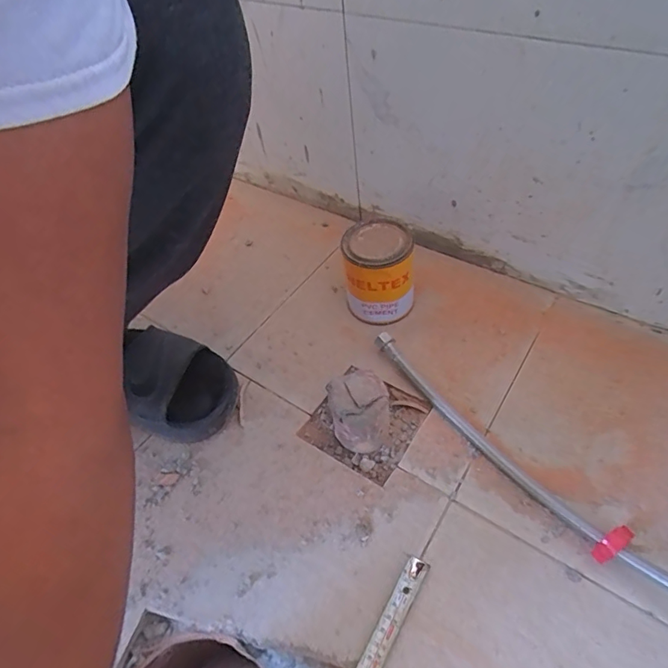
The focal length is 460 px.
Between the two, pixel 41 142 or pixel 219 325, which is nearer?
pixel 41 142

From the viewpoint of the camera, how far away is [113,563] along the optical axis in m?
0.240

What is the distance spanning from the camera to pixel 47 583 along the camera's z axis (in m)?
0.205

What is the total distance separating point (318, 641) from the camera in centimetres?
37.4

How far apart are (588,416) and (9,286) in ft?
1.578

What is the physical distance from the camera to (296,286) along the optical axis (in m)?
0.641

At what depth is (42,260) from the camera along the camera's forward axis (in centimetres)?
17.1

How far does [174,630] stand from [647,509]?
419mm

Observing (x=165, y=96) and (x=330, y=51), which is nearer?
(x=165, y=96)

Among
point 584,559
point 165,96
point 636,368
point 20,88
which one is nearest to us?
point 20,88

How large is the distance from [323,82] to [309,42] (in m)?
0.048

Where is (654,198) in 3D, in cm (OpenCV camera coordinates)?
(30.5, -12.9, 42.0)

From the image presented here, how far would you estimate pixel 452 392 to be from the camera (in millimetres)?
496

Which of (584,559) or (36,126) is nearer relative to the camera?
(36,126)

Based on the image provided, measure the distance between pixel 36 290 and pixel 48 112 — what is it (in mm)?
63

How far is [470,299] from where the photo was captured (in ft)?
1.909

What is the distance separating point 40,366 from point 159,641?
1.080ft

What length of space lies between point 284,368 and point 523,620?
33.3 centimetres

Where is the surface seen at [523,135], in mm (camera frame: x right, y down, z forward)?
(196, -207, 460)

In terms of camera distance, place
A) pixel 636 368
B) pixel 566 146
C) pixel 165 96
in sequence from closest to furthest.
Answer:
pixel 165 96
pixel 566 146
pixel 636 368

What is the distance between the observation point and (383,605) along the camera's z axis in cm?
38.3

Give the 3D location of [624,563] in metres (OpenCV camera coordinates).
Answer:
(0.236, 0.185, 0.373)

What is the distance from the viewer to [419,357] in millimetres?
528
